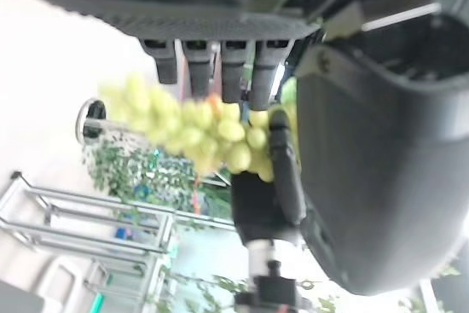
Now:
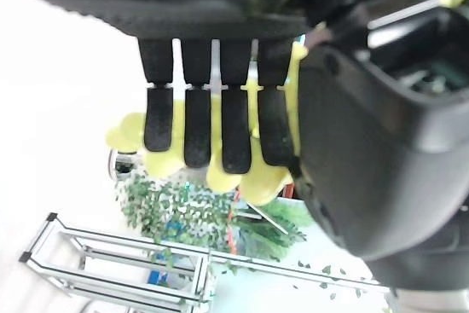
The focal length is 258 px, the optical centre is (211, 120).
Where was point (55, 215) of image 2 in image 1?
[20, 174]
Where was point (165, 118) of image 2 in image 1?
moved
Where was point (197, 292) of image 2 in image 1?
[161, 246]
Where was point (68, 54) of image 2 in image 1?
[33, 7]
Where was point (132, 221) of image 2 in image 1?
[99, 184]
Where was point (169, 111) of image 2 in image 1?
moved
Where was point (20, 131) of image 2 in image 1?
out of view
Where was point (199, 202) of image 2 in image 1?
[167, 168]
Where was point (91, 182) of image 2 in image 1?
[57, 143]
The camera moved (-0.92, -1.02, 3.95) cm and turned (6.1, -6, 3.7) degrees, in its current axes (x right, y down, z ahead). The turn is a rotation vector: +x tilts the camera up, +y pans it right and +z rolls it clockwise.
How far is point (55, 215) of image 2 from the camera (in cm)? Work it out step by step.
Same point in image 1: (20, 174)
Lens distortion: small
Corrected for the turn = (20, 174) rotated by (-6.1, 6, -3.7) degrees = (59, 210)
Shift in y = 210 - 215 = -5 px, too small to triangulate
Estimated depth ≈ 105.8 cm
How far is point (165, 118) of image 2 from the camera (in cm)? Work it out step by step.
Same point in image 1: it moved, so can't triangulate
Estimated depth ≈ 13.2 cm
